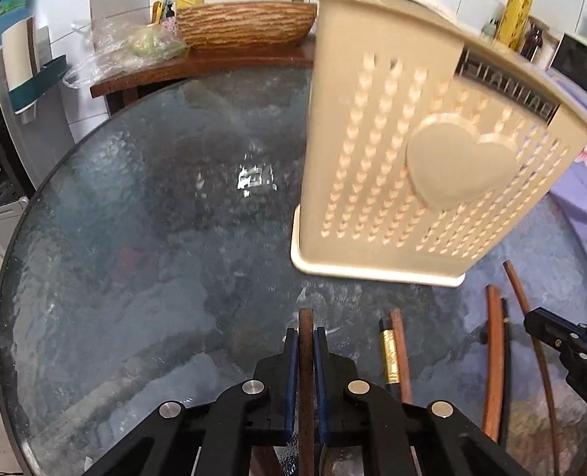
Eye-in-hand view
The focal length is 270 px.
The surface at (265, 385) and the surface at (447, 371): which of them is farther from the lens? The surface at (447, 371)
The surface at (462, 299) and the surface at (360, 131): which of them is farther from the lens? The surface at (462, 299)
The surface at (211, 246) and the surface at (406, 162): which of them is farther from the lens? The surface at (211, 246)
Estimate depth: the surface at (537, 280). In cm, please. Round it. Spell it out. Nineteen centimetres
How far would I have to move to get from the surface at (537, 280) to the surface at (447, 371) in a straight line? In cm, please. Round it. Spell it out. Seventeen centimetres
